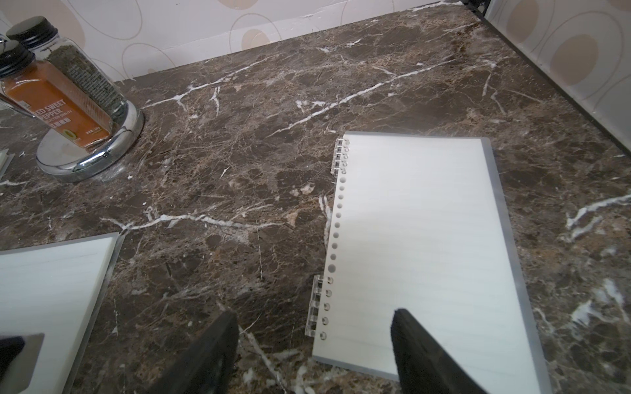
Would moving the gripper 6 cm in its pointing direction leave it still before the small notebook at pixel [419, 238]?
Yes
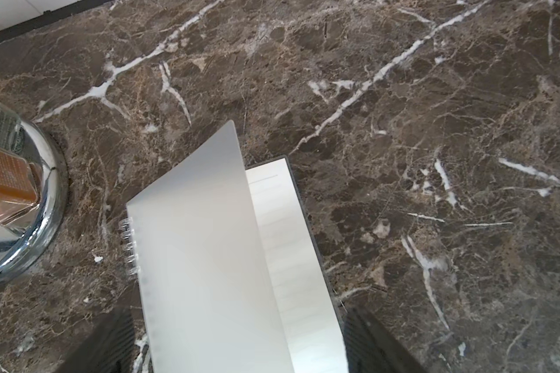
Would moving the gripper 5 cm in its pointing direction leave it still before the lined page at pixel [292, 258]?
Yes
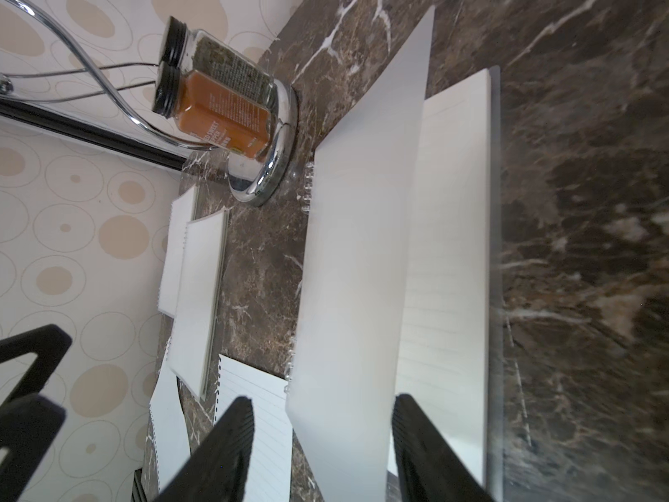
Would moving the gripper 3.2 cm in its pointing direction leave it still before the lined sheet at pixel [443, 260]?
Yes
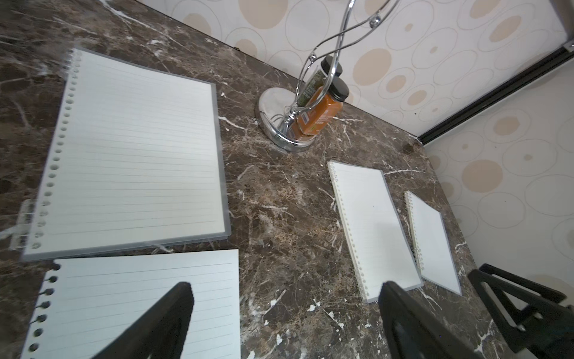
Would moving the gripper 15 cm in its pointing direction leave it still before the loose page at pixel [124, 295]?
No
